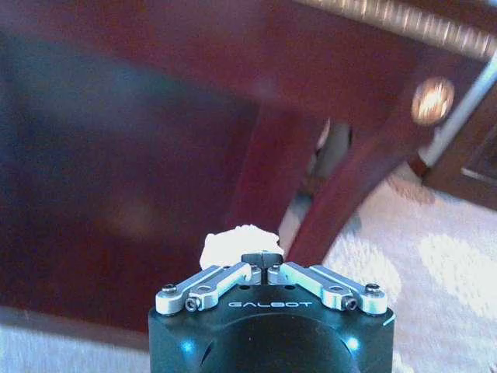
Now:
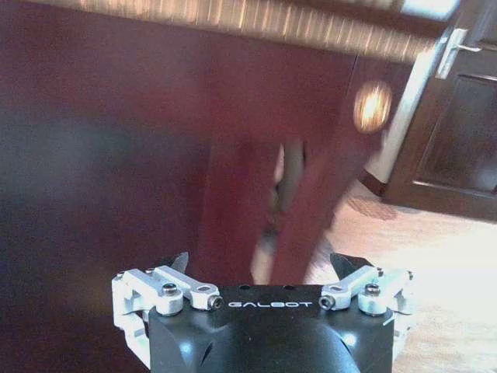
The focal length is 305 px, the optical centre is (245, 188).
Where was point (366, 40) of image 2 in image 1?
[444, 32]
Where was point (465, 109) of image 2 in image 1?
out of view
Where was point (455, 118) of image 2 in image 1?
out of view
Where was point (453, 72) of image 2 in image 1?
out of view
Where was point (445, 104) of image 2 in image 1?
out of view
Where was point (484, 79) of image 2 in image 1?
out of view
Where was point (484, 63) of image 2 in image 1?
out of view
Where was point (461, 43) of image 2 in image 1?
out of view
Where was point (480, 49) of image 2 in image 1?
out of view
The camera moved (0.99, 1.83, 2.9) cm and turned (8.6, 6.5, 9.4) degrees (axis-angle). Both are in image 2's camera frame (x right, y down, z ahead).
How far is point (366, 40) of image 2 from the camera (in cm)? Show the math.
Match in image 1: (444, 32)
Lens distortion: small
With the camera's turn undone = (444, 32) rotated by (-8.6, -6.5, -9.4) degrees = (367, 69)
Parallax in y = 69 - 40 = 29 px
Pixels from centre = 69 - 188 = -119 px
Depth = (focal length * move down - pixels from centre * move ahead) / parallax = (305 * 1.83 - (-119) * 2.9) / 29 = (558.15 - (-345.1)) / 29 = 903.25 / 29 = 31.1 cm
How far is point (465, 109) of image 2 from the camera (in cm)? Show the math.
Match in image 1: out of view, so can't triangulate
Estimated depth ~ 162.2 cm
